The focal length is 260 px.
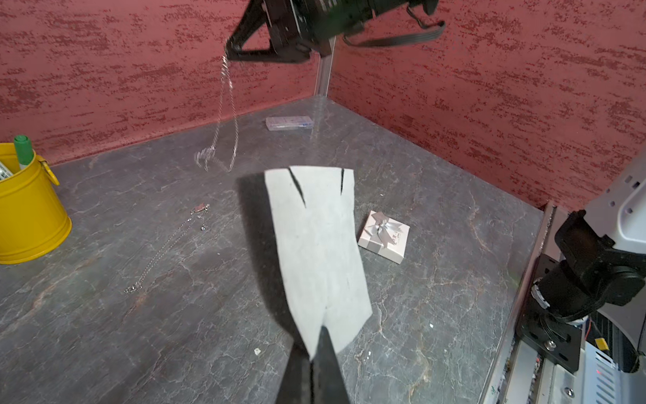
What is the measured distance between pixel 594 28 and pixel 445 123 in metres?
0.31

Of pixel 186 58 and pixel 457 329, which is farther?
pixel 186 58

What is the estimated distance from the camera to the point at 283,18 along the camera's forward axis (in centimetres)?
21.3

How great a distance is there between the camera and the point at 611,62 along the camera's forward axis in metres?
0.51

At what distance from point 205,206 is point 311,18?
1.131ft

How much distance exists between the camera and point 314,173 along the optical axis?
0.304 ft

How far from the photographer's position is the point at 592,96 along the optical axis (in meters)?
0.54

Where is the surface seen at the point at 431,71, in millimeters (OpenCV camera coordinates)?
(287, -327, 711)

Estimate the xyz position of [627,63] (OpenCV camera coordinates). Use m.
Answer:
(0.551, -0.237, 0.499)

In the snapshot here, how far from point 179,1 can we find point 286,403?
2.180 feet

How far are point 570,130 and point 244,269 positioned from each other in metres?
0.71

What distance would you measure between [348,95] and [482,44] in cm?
40.6

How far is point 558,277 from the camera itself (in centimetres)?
39.3

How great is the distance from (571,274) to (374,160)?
16.06 inches

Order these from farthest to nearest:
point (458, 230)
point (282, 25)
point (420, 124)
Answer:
point (420, 124)
point (458, 230)
point (282, 25)

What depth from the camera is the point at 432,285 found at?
0.43m

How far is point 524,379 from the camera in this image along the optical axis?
0.35 meters

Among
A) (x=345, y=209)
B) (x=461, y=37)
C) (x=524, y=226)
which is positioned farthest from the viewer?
(x=461, y=37)

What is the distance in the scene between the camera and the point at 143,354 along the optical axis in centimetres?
29.2

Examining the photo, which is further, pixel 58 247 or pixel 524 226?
pixel 524 226

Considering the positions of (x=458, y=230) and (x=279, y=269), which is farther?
(x=458, y=230)

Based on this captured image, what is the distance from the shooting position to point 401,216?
21.21 inches

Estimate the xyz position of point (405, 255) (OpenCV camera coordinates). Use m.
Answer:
(0.139, 0.085, 0.466)
